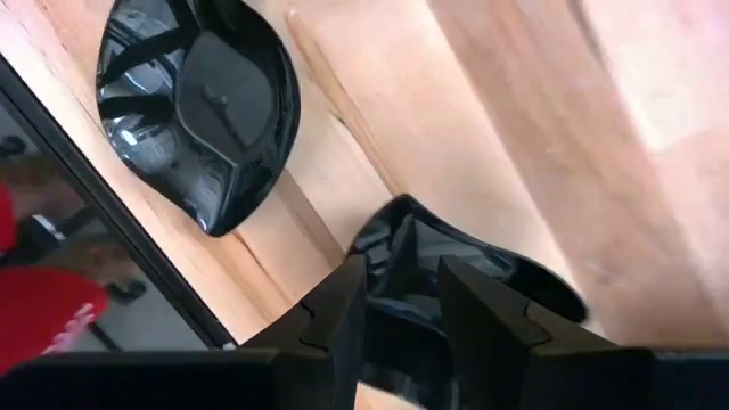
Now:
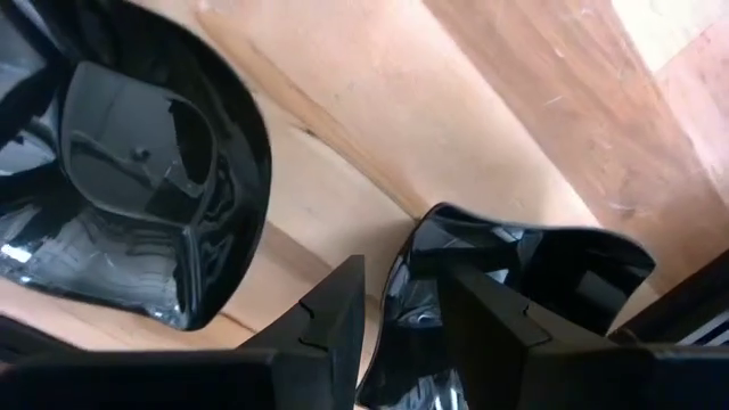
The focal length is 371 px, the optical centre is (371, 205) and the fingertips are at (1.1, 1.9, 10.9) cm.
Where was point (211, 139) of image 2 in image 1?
[272, 107]
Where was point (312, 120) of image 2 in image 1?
[345, 111]
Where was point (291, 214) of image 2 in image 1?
[310, 178]
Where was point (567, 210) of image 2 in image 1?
[543, 252]
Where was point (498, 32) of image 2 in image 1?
[507, 80]
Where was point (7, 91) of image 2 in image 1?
[154, 35]
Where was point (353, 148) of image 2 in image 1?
[370, 142]
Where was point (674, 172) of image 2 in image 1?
[660, 253]
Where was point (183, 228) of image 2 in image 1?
[233, 165]
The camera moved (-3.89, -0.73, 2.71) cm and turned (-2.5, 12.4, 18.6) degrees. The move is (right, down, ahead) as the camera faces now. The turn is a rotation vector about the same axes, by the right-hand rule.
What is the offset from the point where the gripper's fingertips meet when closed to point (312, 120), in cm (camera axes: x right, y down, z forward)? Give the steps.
In image 1: (345, 111)
Lens distortion: small
Corrected for the turn = (345, 111) rotated by (2.5, -12.4, -18.6) degrees = (229, 116)
Disparity in x = 229 − 312 = -83 px
Pixels from centre = 229 − 371 = -142 px
Depth = (focal length × move right − pixels from centre × move ahead) / disparity = (371 × (-3.89) − (-142) × 2.71) / (-83) = (-1443.19 − (-384.82)) / (-83) = -1058.37 / (-83) = 12.8 cm
Right of the camera = (x − centre x) × depth / focal length = (312 − 371) × 12.8 / 371 = -2.0 cm
Down from the camera = (y − centre y) × depth / focal length = (120 − 205) × 12.8 / 371 = -2.9 cm
From the fingertips = (right, down, depth) − fingertips = (-2.0, -2.9, 12.8) − (1.1, 1.9, 10.9) = (-3.1, -4.8, 1.9) cm
Is that point where the fingertips would close? no
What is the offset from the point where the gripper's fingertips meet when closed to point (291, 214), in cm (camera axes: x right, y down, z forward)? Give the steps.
In image 1: (310, 178)
Lens distortion: small
Corrected for the turn = (310, 178) rotated by (2.5, -12.4, -18.6) degrees = (215, 196)
Disparity in x = 215 − 291 = -76 px
Pixels from centre = 215 − 371 = -156 px
Depth = (focal length × move right − pixels from centre × move ahead) / disparity = (371 × (-3.89) − (-156) × 2.71) / (-76) = (-1443.19 − (-422.76)) / (-76) = -1020.43 / (-76) = 13.4 cm
Right of the camera = (x − centre x) × depth / focal length = (291 − 371) × 13.4 / 371 = -2.9 cm
Down from the camera = (y − centre y) × depth / focal length = (214 − 205) × 13.4 / 371 = 0.3 cm
From the fingertips = (right, down, depth) − fingertips = (-2.9, 0.3, 13.4) − (1.1, 1.9, 10.9) = (-4.0, -1.6, 2.5) cm
Is that point where the fingertips would close? no
